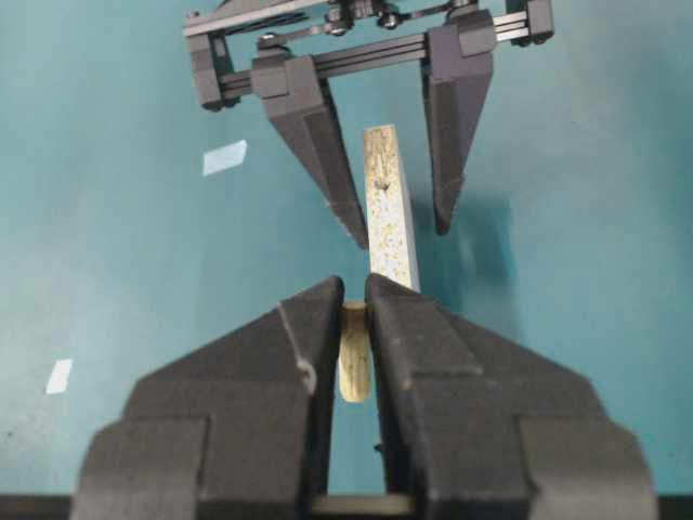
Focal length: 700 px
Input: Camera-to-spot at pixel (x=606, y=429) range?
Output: Approx. 78mm.
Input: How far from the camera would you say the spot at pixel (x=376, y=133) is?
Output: Approx. 318mm.
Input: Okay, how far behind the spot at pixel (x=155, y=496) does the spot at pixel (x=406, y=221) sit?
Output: Approx. 218mm.
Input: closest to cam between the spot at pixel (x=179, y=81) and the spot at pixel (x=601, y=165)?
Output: The spot at pixel (x=601, y=165).
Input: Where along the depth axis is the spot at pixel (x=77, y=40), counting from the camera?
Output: Approx. 508mm.
